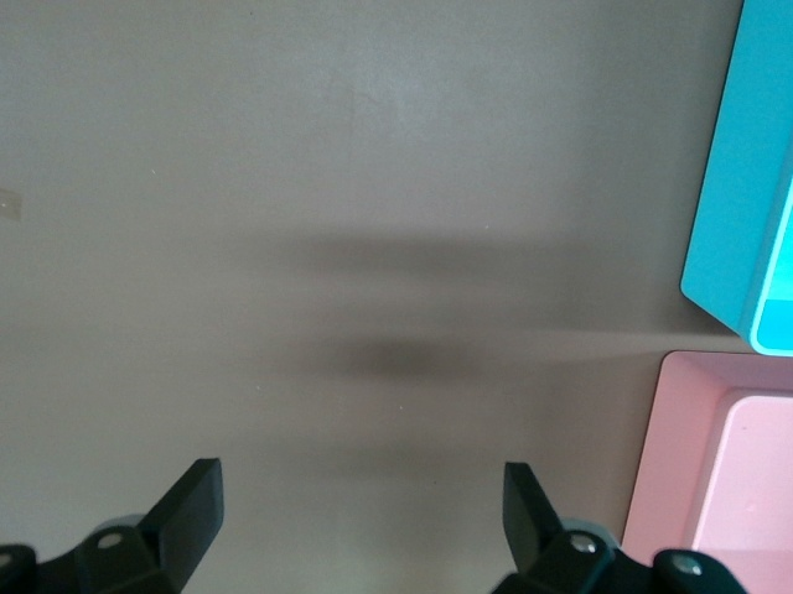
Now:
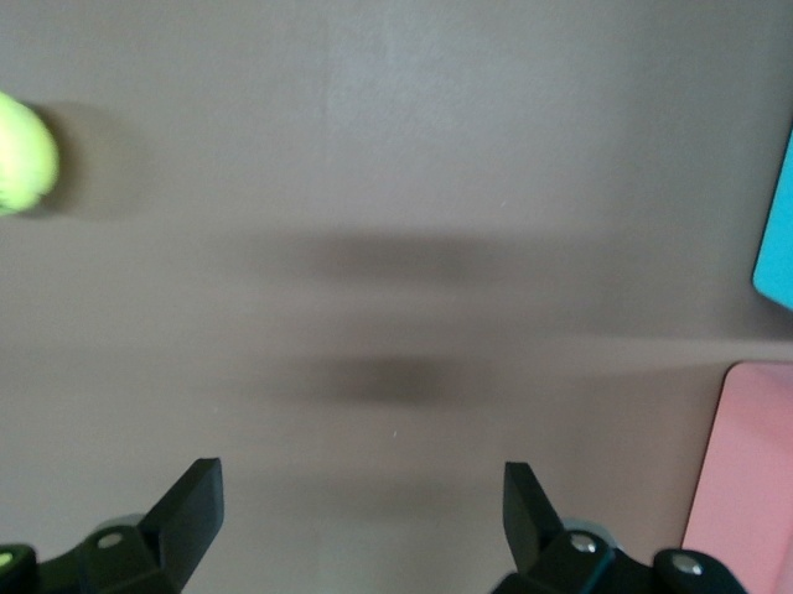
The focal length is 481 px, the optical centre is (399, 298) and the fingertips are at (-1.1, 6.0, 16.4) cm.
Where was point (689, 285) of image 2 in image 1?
[632, 289]
